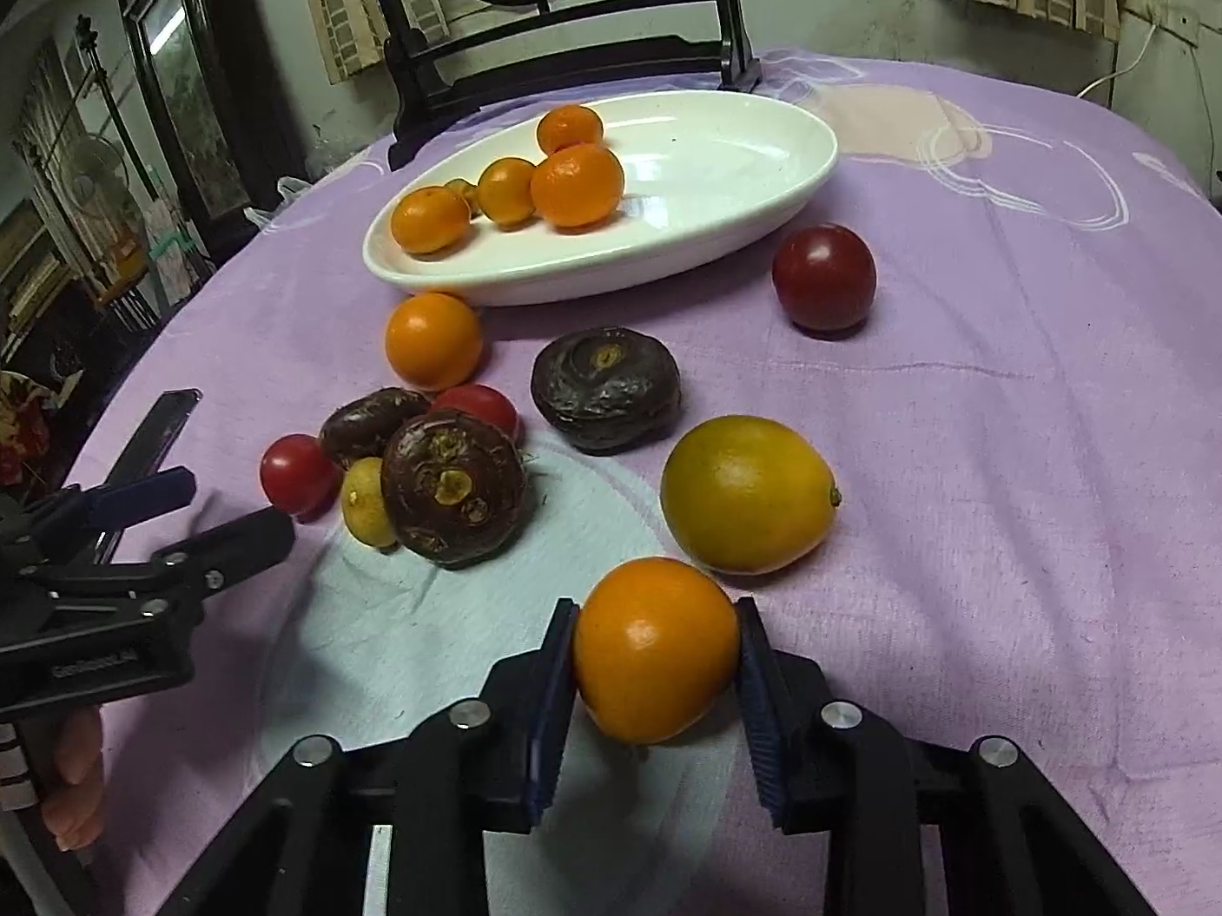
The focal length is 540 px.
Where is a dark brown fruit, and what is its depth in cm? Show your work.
Position in the image: (603, 386)
Opposite edges: (533, 399), (679, 380)
Apparent size = √((679 − 533)² + (399 − 380)²) = 147 px
Actual size ≈ 4.4 cm
Depth = focal length × actual size ÷ apparent size = 540 × 4.4 ÷ 147 = 16.2 cm
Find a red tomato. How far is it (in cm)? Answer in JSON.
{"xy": [299, 477], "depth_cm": 15.9}
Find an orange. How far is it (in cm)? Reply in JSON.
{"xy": [656, 645], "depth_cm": 9.7}
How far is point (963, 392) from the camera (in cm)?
15.5
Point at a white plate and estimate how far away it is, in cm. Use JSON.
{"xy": [719, 167], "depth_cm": 26.9}
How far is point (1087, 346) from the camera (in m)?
0.155
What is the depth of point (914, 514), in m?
0.134
